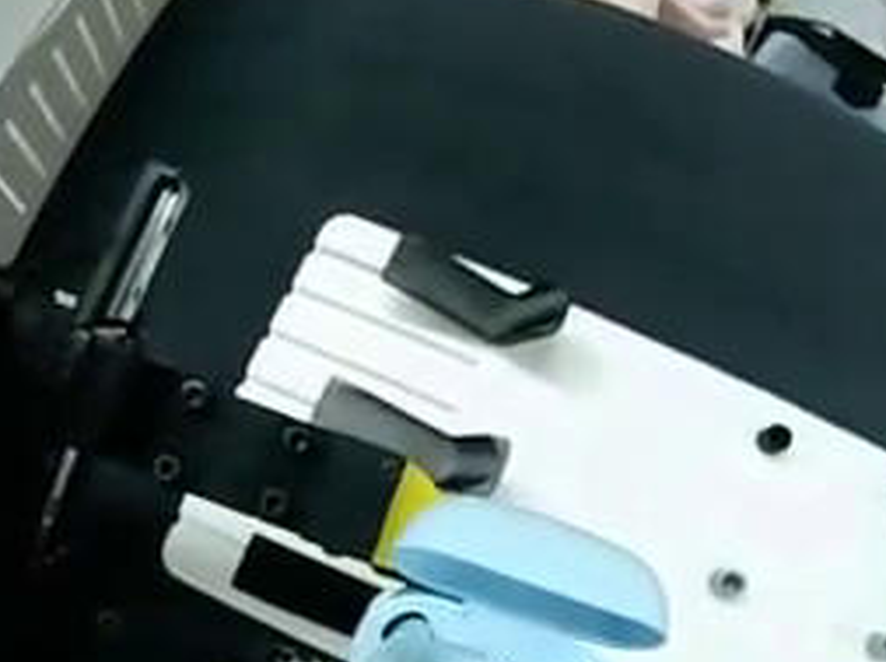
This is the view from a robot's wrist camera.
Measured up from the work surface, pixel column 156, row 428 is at 15.6 centimeters.
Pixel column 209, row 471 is 15.3 centimeters above the work surface.
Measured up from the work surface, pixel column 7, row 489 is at 15.9 centimeters.
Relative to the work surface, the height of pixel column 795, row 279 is 0.0 centimeters.
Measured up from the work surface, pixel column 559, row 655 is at 15.1 centimeters.
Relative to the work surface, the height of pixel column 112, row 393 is 16.2 centimeters.
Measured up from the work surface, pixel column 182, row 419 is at 15.5 centimeters.
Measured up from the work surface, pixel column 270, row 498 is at 15.1 centimeters.
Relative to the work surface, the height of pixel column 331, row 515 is 15.1 centimeters.
